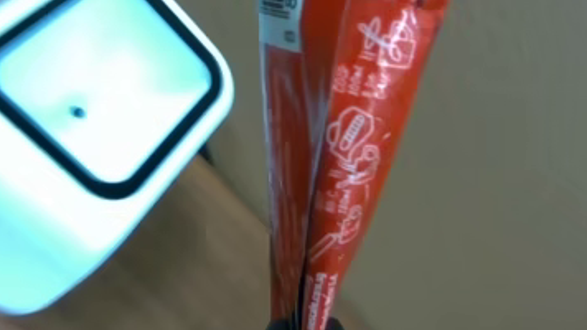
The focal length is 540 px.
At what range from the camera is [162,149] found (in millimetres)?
219

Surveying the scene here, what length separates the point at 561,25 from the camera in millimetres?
252

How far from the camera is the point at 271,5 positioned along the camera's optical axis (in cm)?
7.5

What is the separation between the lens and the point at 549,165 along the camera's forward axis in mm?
295

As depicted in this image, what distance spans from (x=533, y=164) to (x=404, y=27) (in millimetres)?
262

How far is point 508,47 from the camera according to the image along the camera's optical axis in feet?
0.868

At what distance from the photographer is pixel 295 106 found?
0.075 m

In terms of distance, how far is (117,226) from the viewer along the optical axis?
0.201m

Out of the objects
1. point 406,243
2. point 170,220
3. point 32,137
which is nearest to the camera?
point 32,137

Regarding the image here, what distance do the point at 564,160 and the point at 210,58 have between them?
0.199m

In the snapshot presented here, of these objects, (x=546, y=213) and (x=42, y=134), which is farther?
(x=546, y=213)

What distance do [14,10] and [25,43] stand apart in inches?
0.54

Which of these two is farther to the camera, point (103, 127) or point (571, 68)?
point (571, 68)

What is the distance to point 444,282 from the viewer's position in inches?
14.36

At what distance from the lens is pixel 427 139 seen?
1.006ft

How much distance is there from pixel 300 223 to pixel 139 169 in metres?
0.146

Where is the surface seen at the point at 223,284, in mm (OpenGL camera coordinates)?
(-40, -69, -313)

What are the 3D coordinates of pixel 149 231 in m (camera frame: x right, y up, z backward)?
(-0.077, -0.036, -0.289)

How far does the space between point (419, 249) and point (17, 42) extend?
26.3 centimetres

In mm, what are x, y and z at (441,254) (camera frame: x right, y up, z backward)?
(97, -59, -352)

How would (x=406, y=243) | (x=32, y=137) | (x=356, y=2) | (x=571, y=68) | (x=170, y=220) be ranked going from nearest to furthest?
1. (x=356, y=2)
2. (x=32, y=137)
3. (x=571, y=68)
4. (x=170, y=220)
5. (x=406, y=243)

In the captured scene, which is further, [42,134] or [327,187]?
[42,134]

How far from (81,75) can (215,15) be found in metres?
0.111
